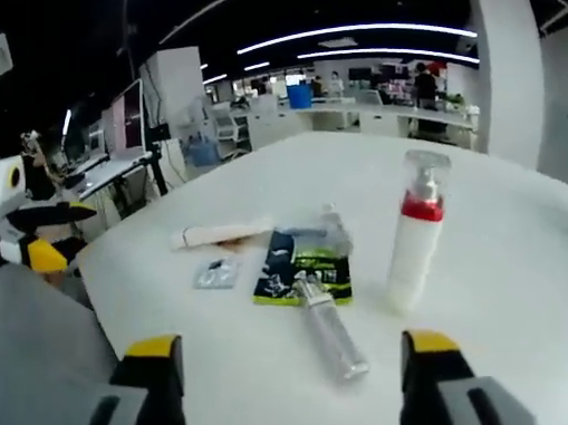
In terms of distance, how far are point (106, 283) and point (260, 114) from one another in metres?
2.956

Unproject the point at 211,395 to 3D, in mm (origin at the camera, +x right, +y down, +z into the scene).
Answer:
(-70, 168, 160)

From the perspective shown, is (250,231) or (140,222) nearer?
(250,231)

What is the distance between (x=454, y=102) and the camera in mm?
3569

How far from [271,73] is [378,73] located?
2608mm

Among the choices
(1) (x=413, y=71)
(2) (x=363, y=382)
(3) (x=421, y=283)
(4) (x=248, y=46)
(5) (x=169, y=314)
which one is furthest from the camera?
(4) (x=248, y=46)

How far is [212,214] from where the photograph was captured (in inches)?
18.83

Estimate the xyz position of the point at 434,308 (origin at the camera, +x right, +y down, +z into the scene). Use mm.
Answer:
(170, 105, 207)

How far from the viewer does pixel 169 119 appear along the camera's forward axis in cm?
393.3

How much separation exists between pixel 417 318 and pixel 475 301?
89mm

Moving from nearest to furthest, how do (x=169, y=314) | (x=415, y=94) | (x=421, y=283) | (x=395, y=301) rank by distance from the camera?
(x=421, y=283), (x=395, y=301), (x=169, y=314), (x=415, y=94)

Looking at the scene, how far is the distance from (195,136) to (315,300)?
14.432 ft

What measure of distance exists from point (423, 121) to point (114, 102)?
3.364m

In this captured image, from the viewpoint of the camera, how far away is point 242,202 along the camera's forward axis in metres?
0.512

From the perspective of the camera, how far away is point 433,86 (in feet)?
9.058

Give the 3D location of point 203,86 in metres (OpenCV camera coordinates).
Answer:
(-1.731, -2.747, 4.311)

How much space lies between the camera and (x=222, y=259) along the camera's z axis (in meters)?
0.342

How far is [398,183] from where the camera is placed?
0.503m

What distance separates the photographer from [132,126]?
0.598 meters

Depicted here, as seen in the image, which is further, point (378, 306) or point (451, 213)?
point (451, 213)

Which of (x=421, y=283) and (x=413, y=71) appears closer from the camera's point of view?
(x=421, y=283)

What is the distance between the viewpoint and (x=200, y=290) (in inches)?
11.35

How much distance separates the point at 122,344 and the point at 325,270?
287 mm
